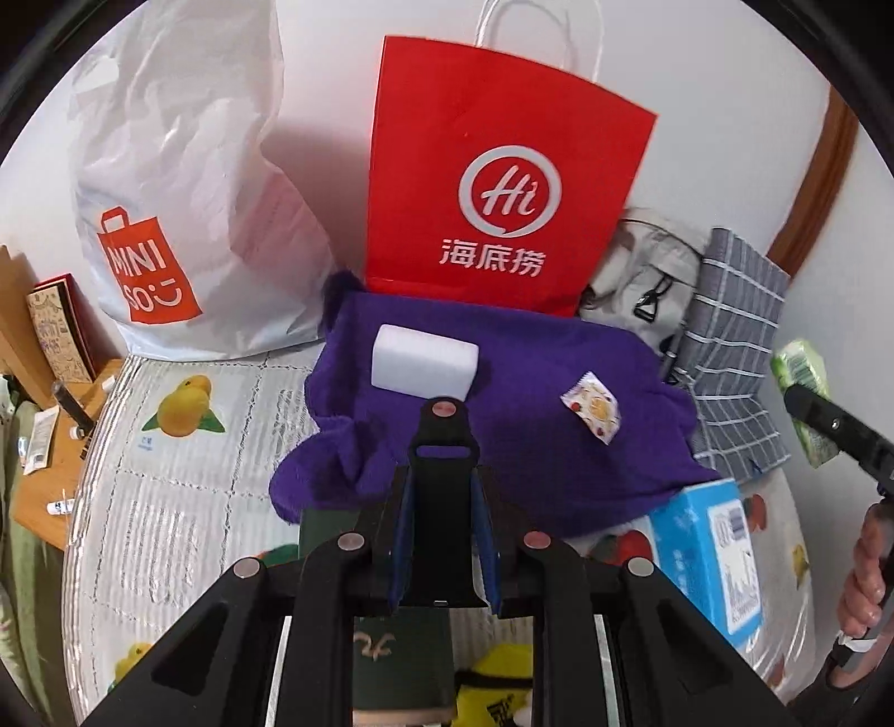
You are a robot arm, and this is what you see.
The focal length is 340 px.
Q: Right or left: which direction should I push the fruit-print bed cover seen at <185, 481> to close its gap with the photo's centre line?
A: right
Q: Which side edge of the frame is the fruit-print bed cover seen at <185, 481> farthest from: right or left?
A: right
